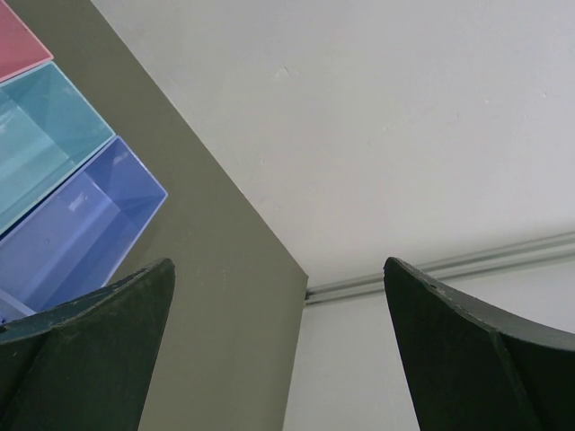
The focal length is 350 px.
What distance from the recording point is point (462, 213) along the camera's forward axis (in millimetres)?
559

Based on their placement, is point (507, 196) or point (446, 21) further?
point (507, 196)

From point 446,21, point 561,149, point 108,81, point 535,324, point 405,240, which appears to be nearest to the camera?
point 535,324

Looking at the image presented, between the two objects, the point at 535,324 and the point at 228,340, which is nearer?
the point at 535,324

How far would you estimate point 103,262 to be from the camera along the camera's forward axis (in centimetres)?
30.1

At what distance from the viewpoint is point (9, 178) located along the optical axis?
0.965 ft

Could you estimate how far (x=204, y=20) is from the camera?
17.05 inches

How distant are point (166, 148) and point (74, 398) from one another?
17.24 inches

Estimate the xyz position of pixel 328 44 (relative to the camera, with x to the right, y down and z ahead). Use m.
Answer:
(0.050, -0.213, 0.428)

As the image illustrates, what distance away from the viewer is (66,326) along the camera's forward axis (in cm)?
7.6

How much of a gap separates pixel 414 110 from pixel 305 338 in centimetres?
45.5

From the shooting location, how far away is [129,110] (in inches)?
17.29

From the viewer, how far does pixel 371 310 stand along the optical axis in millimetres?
652

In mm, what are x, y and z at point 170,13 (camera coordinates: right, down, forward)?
(-146, -256, 433)

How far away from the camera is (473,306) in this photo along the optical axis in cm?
9.2

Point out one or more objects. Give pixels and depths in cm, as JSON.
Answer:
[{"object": "purple bin", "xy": [82, 216], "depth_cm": 34.3}]

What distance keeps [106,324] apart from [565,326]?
1.925 ft

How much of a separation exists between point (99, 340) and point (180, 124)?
473 millimetres
